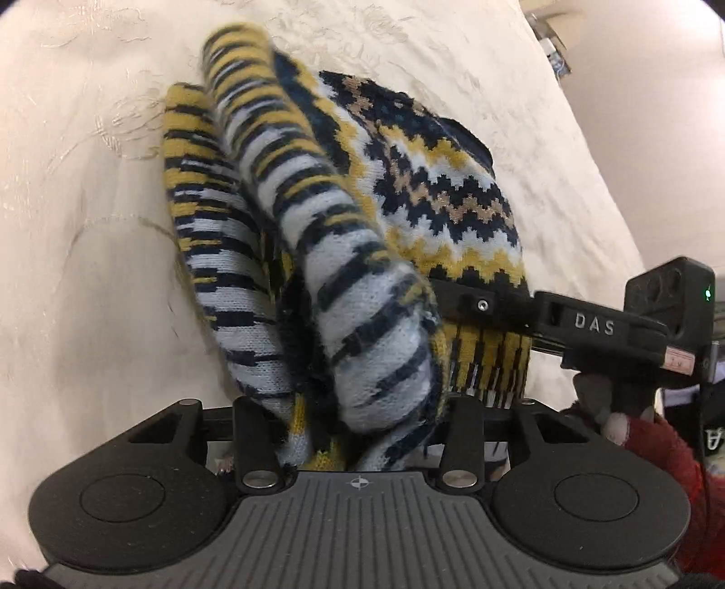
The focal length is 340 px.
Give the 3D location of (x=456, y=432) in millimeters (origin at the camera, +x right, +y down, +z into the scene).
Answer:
(24, 32, 79)

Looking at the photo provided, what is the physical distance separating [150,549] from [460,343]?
5.80 inches

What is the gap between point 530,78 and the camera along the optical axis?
20.92 inches

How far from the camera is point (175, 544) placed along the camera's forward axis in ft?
0.13

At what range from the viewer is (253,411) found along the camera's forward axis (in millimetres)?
88

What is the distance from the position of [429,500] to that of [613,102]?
7.172 feet

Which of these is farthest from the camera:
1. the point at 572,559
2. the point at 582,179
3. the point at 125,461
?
the point at 582,179

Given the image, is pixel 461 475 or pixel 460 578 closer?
pixel 460 578

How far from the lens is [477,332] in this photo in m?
0.16

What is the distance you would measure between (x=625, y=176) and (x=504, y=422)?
2.00 meters

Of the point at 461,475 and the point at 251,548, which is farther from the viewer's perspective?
the point at 461,475

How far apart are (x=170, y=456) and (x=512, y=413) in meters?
0.09

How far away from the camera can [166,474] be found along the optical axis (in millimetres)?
57

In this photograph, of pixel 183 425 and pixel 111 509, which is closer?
pixel 111 509

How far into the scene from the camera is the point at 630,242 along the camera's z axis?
2.351ft

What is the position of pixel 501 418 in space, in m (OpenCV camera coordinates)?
(0.040, 0.032, 0.088)

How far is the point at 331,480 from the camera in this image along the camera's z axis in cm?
6.2

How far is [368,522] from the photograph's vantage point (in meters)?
0.05

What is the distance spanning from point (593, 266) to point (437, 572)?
2.079 feet

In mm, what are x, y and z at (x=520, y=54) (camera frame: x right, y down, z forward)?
(374, -599, 559)

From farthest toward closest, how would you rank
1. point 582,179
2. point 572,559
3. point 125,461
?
1. point 582,179
2. point 125,461
3. point 572,559

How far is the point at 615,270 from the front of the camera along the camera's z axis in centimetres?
58.3

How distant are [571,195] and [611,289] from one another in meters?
0.22
